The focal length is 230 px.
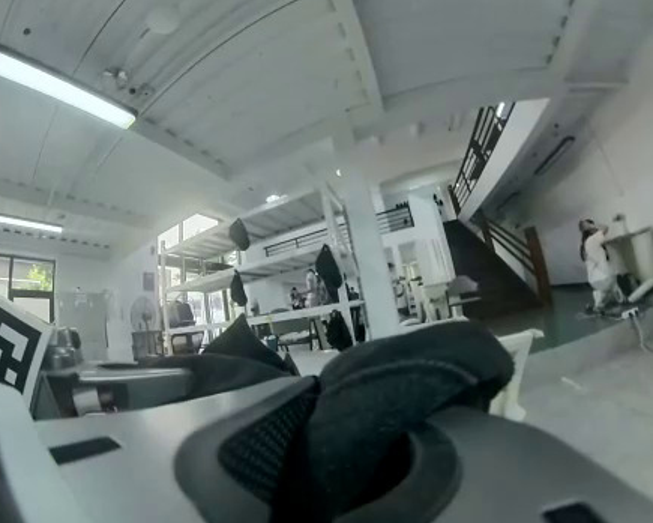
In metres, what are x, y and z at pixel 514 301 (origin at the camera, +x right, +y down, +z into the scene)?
(3.110, 0.654, 3.068)

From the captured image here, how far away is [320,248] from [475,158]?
5355mm

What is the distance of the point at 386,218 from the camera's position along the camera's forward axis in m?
7.618

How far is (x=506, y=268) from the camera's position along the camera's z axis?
12.419 ft

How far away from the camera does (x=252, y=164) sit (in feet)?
7.937

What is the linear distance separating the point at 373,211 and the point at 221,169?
6.233 ft

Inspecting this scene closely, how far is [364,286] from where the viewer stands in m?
1.790

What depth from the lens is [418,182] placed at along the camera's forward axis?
7.047m

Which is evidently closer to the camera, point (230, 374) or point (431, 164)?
point (230, 374)

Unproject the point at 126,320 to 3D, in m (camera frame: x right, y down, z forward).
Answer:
(-4.093, 1.198, 3.684)

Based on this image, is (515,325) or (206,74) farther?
(515,325)

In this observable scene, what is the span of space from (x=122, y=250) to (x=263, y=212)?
408.0cm

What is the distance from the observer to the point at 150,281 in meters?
4.534

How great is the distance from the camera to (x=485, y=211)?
16.310 ft

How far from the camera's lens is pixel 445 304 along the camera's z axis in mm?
3462

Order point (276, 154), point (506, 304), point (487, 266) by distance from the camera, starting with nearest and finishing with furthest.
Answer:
point (276, 154) < point (506, 304) < point (487, 266)

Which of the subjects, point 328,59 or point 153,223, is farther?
point 153,223

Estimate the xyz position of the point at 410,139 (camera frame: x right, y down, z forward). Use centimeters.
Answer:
(270.2, -397.4, 654.7)

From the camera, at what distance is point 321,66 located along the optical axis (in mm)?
1522

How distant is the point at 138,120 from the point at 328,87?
1.719 m

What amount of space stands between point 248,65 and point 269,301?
6.450 meters

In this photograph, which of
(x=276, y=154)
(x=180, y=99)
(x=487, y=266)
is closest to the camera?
(x=180, y=99)

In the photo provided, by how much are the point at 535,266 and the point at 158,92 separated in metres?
5.105
